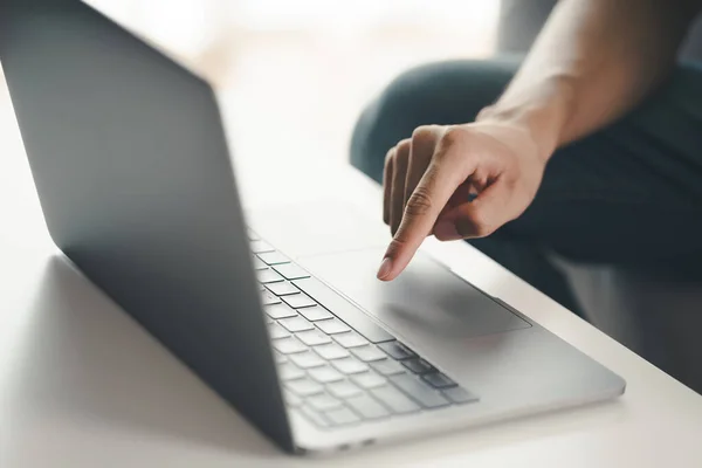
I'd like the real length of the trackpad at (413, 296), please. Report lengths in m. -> 0.173 meters.
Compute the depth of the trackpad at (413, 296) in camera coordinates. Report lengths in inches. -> 44.8 inches.
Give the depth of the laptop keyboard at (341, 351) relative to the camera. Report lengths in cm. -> 102.4 centimeters.
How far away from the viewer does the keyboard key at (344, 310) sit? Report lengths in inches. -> 43.2 inches.
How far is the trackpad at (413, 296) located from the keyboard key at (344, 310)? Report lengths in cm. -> 6.6 centimeters.
